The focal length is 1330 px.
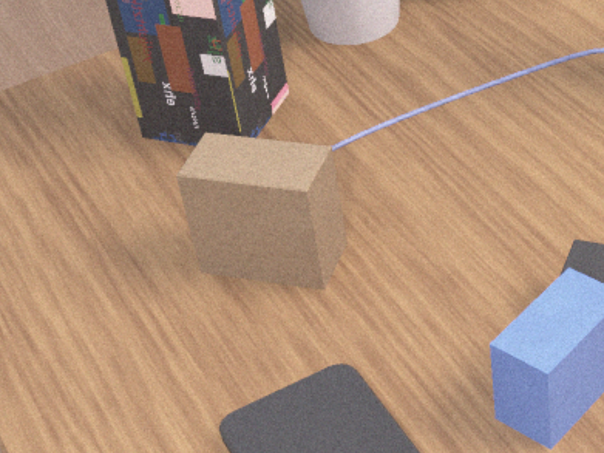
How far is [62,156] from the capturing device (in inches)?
33.01

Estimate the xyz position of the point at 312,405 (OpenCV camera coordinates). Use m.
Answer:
(0.005, 0.085, 0.638)

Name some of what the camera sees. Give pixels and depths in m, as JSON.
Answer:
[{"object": "block", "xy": [558, 357], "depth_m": 0.580}]

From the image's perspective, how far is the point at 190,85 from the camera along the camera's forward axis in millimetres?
794

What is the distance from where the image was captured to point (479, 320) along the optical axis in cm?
67.6

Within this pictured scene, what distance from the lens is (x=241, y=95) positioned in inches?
31.37

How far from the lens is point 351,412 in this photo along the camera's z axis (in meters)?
0.631

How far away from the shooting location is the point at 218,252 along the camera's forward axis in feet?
2.360

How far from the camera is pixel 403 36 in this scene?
0.891 meters

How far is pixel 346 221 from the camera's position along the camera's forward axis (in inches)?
29.58
